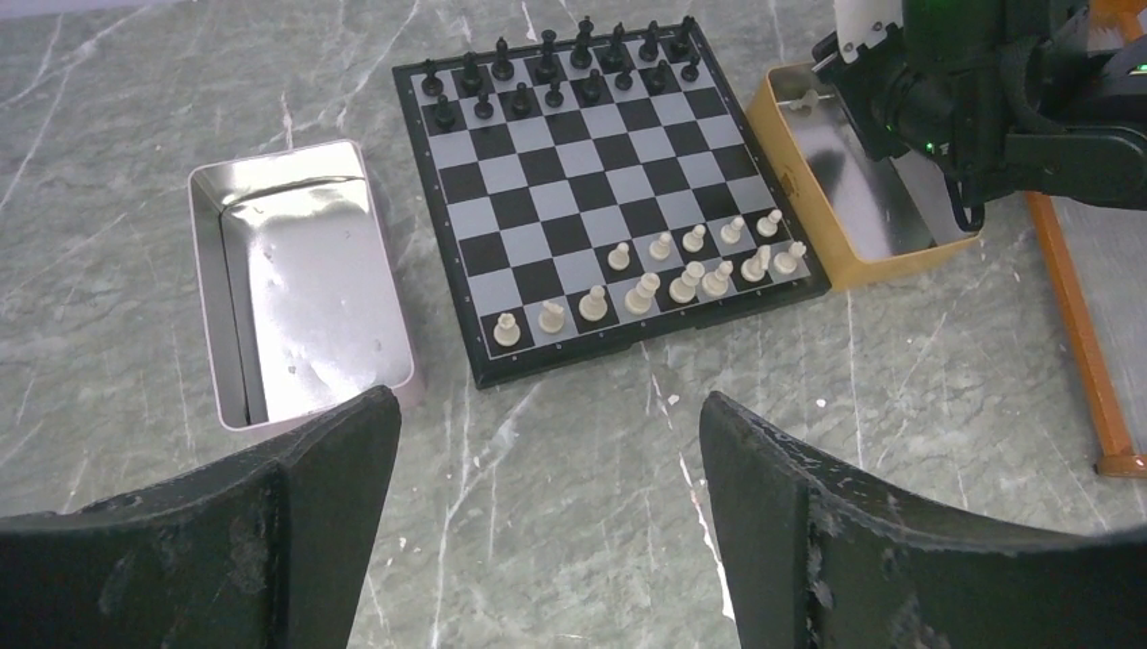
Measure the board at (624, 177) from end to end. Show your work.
Actual span ≈ 28.0 cm
Endpoints: (434, 229), (756, 141)
Span in pixels = √((756 − 434)² + (229 − 141)²) = 334 px
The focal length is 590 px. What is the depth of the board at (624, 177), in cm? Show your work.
Distance from the camera = focal length × actual span / span in pixels = 590 × 28.0 / 334 = 49.5 cm
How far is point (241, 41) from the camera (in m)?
0.50
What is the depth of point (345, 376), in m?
0.40
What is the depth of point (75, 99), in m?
0.46
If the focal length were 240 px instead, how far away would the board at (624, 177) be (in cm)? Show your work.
Distance from the camera = focal length × actual span / span in pixels = 240 × 28.0 / 334 = 20.1 cm
